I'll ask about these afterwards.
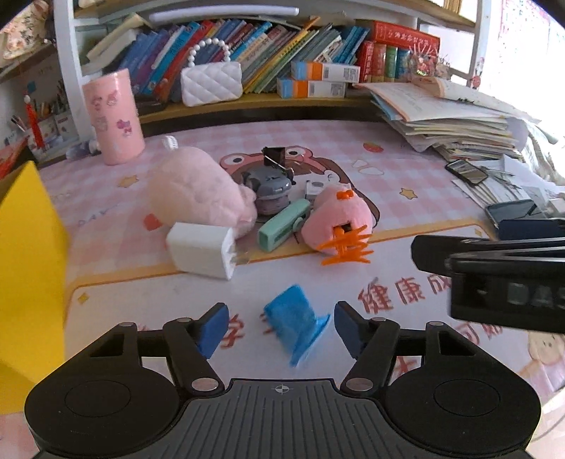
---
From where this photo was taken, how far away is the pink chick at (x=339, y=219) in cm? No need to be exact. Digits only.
22
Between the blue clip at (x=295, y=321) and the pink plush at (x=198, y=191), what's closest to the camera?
blue clip
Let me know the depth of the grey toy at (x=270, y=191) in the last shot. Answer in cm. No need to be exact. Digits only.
25
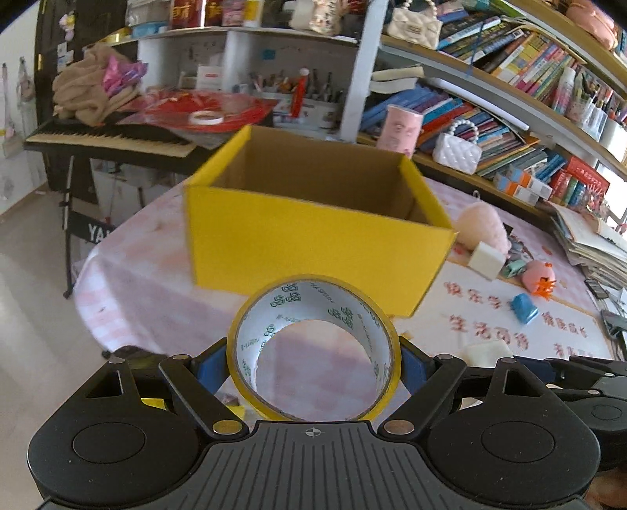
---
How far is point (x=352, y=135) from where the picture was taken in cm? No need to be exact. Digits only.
72
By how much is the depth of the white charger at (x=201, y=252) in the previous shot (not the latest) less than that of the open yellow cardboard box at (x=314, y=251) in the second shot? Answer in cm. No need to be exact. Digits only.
6
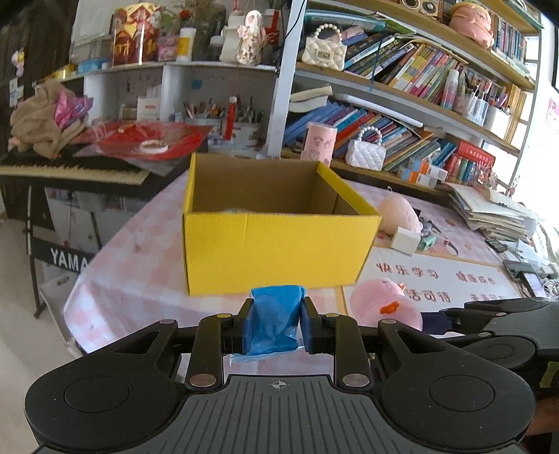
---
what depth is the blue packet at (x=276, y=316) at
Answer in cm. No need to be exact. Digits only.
12
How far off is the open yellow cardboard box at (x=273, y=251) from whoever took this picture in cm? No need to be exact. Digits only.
30
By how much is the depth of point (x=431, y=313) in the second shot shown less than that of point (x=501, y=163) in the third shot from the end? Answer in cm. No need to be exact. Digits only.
5
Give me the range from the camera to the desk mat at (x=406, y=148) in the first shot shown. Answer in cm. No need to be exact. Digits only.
44
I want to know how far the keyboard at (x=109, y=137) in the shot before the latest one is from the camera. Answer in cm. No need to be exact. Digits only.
59
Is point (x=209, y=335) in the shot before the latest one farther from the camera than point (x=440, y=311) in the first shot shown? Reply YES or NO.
YES
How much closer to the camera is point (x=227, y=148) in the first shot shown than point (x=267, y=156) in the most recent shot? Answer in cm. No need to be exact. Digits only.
36
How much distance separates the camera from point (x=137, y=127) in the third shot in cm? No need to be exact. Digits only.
71
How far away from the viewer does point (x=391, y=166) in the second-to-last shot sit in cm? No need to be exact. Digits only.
43
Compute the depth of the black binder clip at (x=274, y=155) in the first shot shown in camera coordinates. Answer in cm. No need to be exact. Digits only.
32
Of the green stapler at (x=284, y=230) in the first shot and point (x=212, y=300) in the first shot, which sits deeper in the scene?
green stapler at (x=284, y=230) in the first shot
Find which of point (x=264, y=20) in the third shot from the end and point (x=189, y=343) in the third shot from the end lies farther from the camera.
point (x=264, y=20) in the third shot from the end
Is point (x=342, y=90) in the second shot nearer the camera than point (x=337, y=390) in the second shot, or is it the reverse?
point (x=337, y=390) in the second shot
